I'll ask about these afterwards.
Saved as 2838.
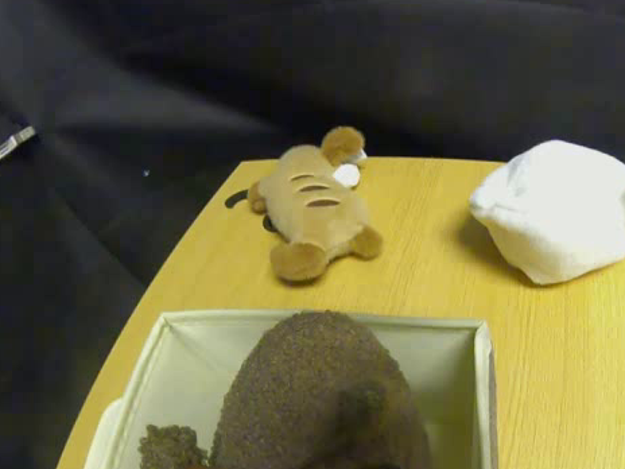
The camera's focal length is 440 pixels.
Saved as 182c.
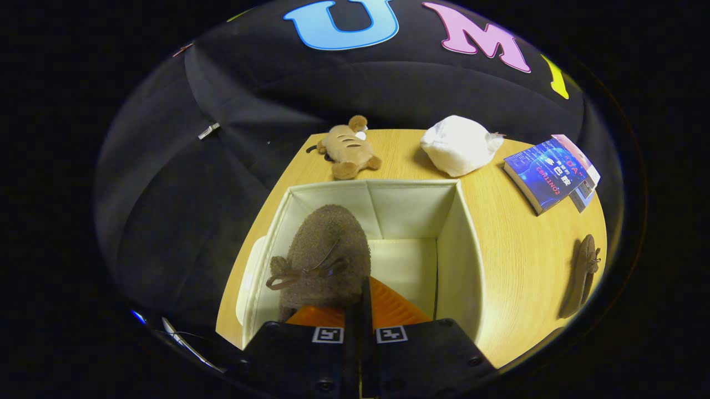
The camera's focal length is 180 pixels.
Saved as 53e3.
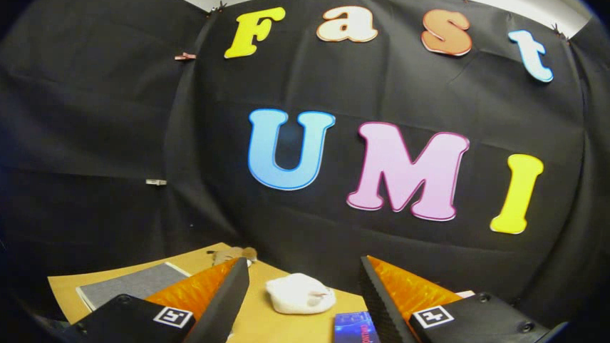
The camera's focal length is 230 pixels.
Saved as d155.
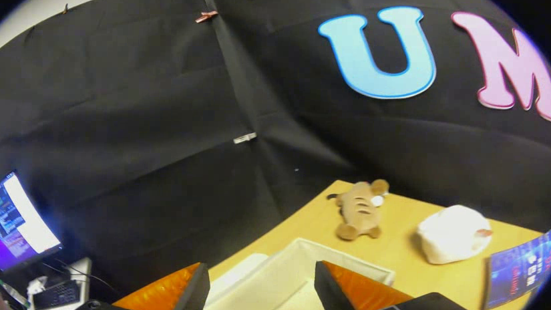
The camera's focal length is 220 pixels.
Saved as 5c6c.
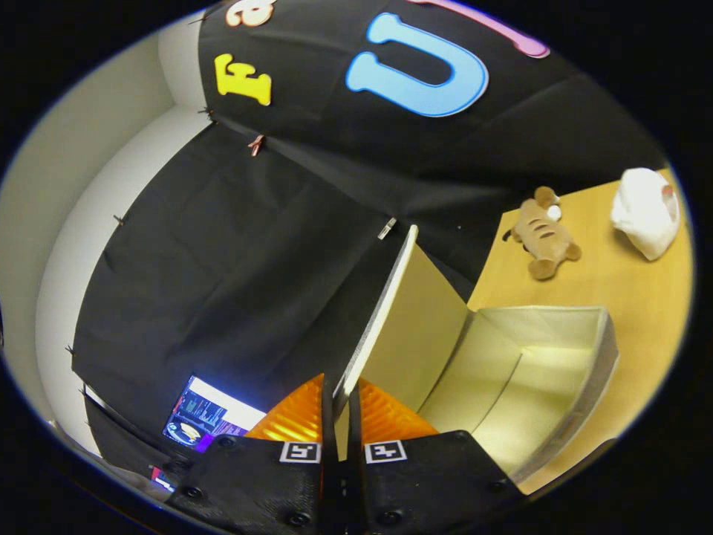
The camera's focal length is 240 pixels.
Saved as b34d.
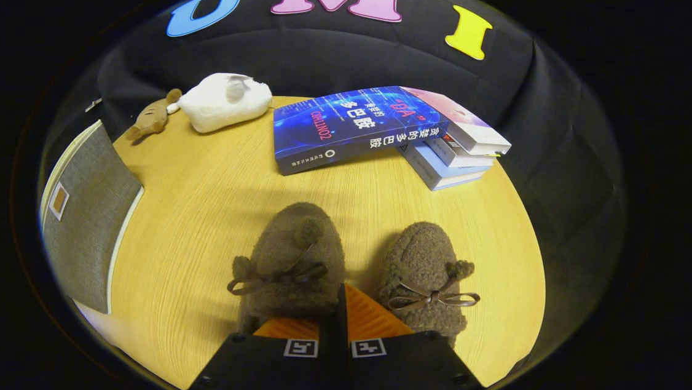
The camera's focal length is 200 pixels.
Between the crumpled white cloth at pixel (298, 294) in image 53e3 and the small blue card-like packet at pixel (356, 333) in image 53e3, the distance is 18.9 cm.
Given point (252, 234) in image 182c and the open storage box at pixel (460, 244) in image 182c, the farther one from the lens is point (252, 234) in image 182c.
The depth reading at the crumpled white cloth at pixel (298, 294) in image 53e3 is 51.8 cm.
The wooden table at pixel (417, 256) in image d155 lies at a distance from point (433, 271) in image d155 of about 6.8 cm.
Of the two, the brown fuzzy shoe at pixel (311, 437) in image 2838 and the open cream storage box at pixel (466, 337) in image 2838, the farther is the open cream storage box.
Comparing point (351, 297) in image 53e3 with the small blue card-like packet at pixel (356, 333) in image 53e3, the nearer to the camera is the small blue card-like packet at pixel (356, 333) in image 53e3.
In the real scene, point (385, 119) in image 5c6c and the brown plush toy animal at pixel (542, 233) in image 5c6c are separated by 54.4 cm, point to point.
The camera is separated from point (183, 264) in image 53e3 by 69.7 cm.
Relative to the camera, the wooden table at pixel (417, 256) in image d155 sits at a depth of 38.3 cm.
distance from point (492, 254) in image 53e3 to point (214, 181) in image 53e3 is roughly 115.5 cm
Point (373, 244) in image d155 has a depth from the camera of 47.5 cm.
